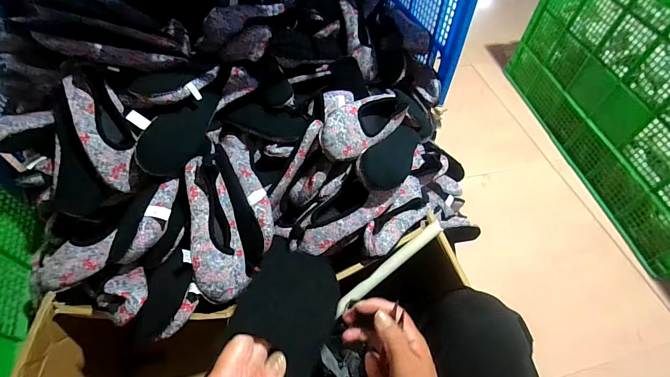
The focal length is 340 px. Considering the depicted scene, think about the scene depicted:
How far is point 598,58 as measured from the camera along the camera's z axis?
3.825 ft

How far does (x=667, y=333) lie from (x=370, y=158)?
2.989ft

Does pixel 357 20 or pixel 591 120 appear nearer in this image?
pixel 357 20

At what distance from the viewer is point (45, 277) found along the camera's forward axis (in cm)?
57.6

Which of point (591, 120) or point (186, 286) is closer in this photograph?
point (186, 286)

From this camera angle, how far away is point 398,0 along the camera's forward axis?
3.354 feet

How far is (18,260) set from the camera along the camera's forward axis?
712 mm

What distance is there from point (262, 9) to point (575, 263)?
1151mm

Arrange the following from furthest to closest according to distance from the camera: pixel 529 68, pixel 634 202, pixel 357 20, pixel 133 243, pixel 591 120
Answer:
pixel 529 68, pixel 591 120, pixel 634 202, pixel 357 20, pixel 133 243

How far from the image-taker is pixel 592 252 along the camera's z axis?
1.004m

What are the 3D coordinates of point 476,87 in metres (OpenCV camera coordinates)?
(0.692, -0.493, 1.646)

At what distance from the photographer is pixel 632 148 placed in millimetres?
1051

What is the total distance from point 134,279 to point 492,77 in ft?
5.370

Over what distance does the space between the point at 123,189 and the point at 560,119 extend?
1.503m

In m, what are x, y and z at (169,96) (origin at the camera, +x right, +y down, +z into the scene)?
(-0.302, -0.168, 0.612)

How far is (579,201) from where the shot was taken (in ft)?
3.669

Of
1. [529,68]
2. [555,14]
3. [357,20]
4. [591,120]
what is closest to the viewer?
[357,20]

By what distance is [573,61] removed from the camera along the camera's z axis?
4.156ft

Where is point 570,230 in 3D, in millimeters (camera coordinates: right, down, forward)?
(747, 134, 1061)

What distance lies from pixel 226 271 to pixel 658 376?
1076 millimetres

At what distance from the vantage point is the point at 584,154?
1.219m

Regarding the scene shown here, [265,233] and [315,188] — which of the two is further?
[315,188]

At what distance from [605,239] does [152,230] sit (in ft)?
4.004
